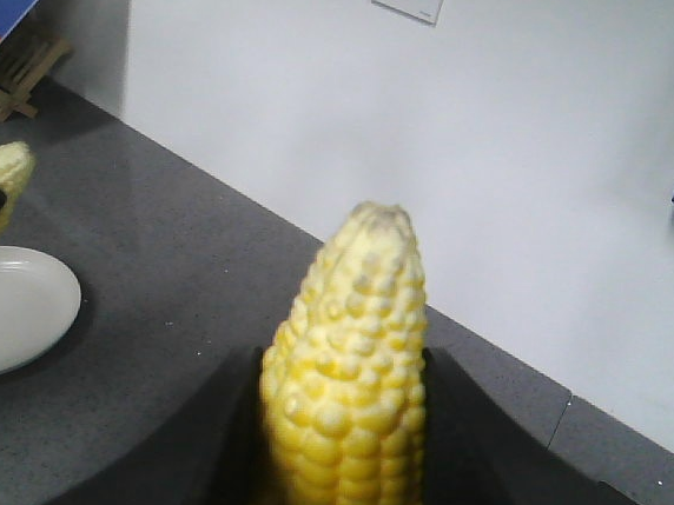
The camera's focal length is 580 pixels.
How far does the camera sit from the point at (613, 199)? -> It's 0.630 m away.
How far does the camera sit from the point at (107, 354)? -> It's 0.656 m away.
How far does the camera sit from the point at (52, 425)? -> It's 0.582 m away.
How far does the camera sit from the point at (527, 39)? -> It's 0.621 m away.
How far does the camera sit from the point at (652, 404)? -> It's 0.696 m away.
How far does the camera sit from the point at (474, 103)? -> It's 0.678 m away.
